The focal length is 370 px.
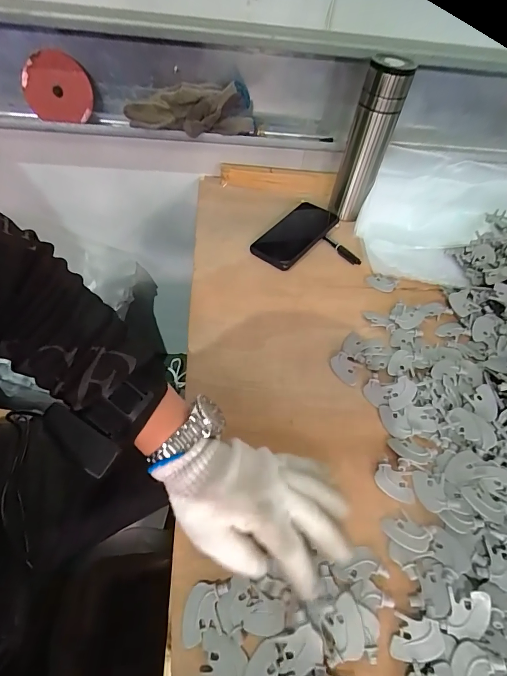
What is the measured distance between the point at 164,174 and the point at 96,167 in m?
0.122

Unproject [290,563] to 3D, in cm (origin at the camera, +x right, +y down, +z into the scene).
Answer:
(3.1, 18.5, 30.2)

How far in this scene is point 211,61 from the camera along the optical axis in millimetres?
578

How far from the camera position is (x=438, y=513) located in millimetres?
364

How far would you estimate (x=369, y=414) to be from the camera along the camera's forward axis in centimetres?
43.4

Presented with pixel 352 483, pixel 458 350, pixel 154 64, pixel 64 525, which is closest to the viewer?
pixel 352 483

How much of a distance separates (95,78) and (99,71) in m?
0.012

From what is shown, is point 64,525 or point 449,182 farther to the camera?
point 449,182

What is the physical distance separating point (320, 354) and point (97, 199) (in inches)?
22.32

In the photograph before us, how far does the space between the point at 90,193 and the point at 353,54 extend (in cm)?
53.0

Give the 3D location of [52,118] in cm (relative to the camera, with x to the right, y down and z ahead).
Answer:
(-32.3, -35.3, 59.2)

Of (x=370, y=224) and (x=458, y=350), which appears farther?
(x=370, y=224)

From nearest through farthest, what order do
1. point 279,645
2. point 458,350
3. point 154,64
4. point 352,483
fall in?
point 279,645 → point 352,483 → point 458,350 → point 154,64

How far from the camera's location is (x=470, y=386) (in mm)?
462

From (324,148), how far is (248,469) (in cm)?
59.8

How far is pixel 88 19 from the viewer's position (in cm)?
48.9

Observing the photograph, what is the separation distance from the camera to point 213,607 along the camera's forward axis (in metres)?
0.304

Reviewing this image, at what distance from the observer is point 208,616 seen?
0.301m

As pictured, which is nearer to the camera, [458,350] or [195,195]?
[458,350]

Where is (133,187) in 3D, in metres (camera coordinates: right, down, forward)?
(-0.238, -0.299, 0.731)

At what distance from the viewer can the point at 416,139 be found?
698 mm

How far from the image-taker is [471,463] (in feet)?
1.281

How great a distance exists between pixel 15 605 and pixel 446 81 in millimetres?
983
